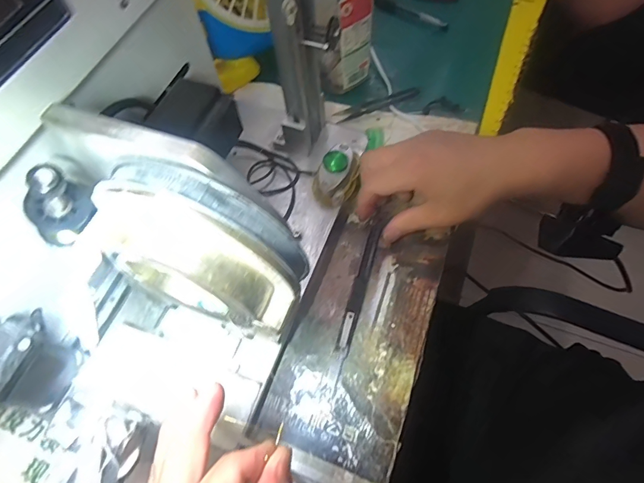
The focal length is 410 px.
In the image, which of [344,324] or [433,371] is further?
[433,371]

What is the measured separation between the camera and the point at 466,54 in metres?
0.48

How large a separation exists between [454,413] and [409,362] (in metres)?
0.24

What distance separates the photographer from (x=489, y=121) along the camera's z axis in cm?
43.2

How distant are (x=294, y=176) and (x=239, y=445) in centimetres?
23.5

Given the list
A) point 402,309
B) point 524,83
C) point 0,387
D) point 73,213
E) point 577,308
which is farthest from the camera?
point 524,83

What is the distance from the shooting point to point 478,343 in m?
0.55

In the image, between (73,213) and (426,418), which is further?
(426,418)

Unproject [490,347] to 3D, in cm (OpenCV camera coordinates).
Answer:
(22.0, 13.8, 54.1)

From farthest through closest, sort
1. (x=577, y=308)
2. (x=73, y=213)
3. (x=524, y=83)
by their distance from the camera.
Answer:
1. (x=524, y=83)
2. (x=577, y=308)
3. (x=73, y=213)

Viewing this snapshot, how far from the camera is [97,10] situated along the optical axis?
0.750 feet

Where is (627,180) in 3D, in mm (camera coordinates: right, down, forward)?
(239, -48, 319)

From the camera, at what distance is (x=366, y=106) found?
0.46m

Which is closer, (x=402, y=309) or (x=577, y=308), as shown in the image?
(x=402, y=309)

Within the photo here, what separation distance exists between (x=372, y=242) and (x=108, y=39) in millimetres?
258

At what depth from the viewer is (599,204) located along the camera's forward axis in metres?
0.34

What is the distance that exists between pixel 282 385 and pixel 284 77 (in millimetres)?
255

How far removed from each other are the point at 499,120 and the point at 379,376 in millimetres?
294

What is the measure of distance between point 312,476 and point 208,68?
0.38m

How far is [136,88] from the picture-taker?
0.34m

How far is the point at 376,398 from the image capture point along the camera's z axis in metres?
0.33

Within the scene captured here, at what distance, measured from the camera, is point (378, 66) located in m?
0.48

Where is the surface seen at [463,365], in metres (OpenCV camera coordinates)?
(0.185, 0.161, 0.542)
